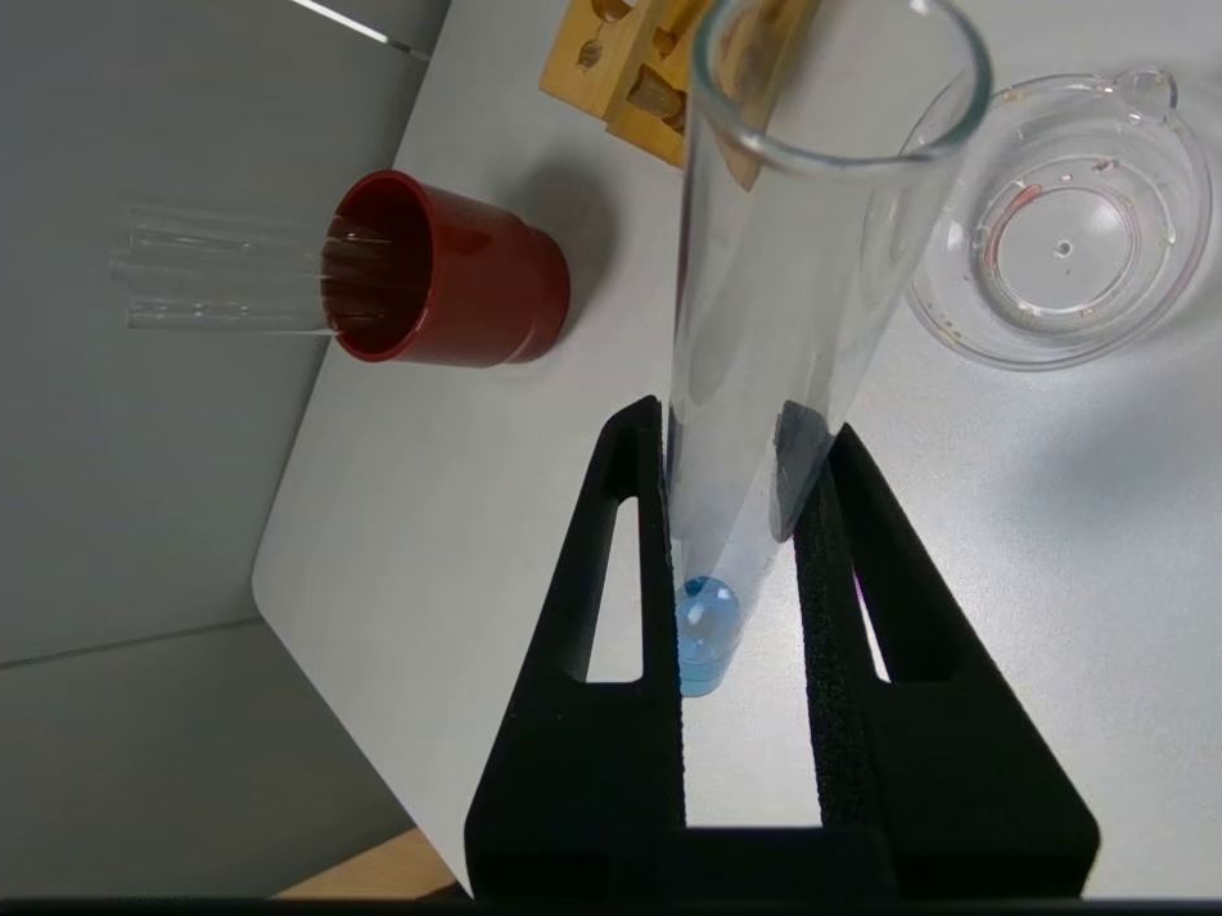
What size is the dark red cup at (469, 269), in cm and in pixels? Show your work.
True size ~ 11.1 cm
Edge pixels: (325, 263), (567, 274)
Apparent size = sqrt((567 - 325)**2 + (274 - 263)**2) = 242 px
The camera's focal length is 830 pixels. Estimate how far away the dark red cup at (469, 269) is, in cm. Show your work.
Depth = focal length * true size / apparent size = 830 * 11.1 / 242 = 38.1 cm
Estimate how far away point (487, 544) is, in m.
0.45
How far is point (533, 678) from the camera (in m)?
0.08
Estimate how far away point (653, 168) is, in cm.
38.1
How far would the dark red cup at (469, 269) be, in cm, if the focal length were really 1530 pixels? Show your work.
Depth = focal length * true size / apparent size = 1530 * 11.1 / 242 = 70.2 cm
